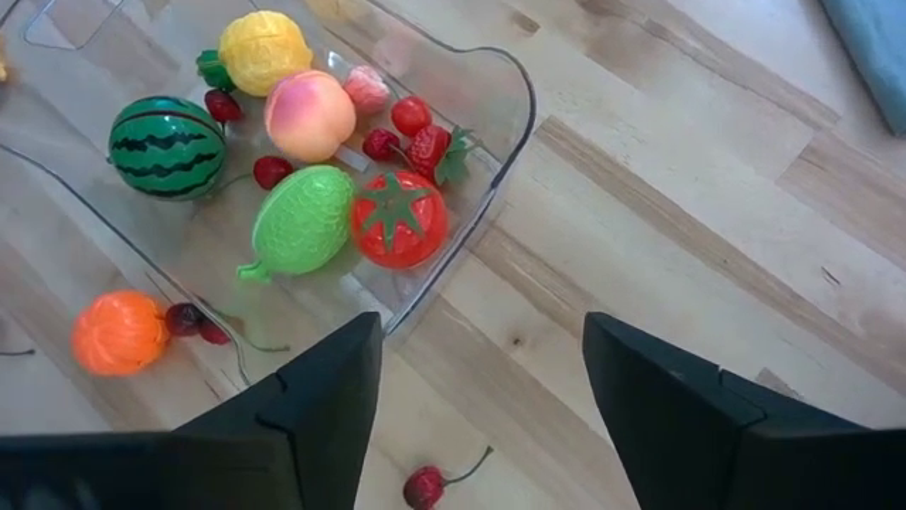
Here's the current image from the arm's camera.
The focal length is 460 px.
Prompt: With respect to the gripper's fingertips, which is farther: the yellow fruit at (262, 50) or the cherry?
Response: The yellow fruit

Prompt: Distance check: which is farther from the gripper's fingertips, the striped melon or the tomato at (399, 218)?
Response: The striped melon

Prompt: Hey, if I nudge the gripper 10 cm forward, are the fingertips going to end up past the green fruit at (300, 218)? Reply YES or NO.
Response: NO

